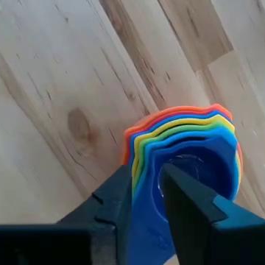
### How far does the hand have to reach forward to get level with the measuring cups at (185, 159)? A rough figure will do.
Estimated 4 cm.

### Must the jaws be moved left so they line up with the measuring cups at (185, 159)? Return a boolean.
false

